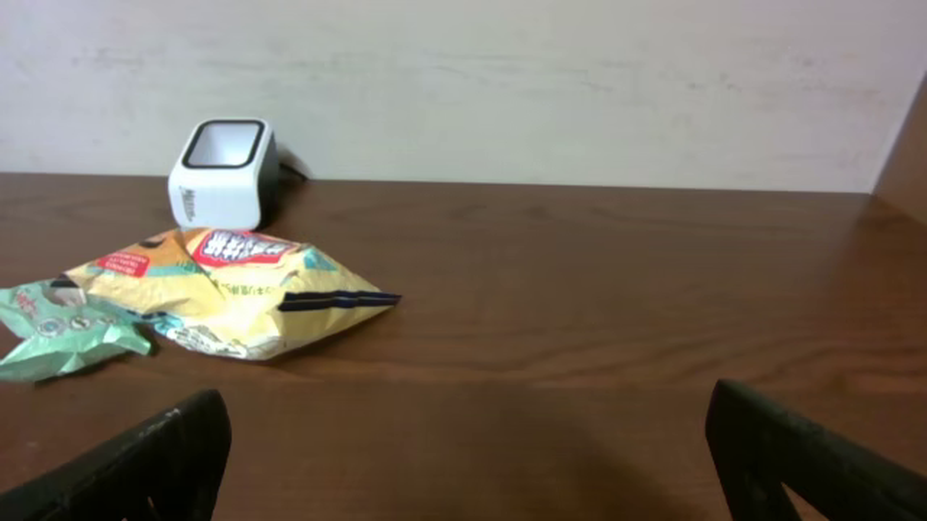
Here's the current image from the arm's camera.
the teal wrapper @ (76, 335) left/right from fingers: left: 10.2 inches
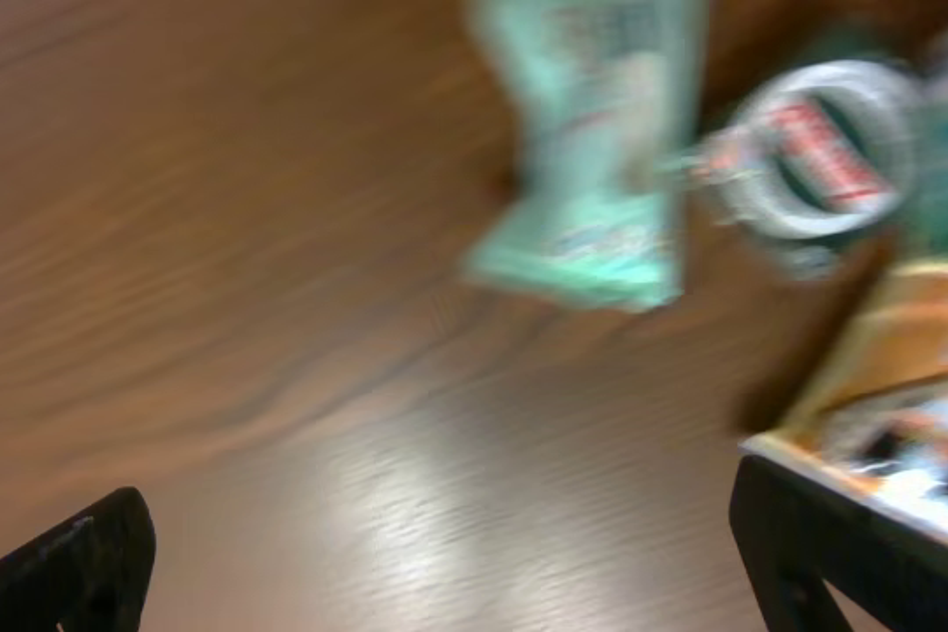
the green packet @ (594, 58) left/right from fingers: right: 2.3 inches
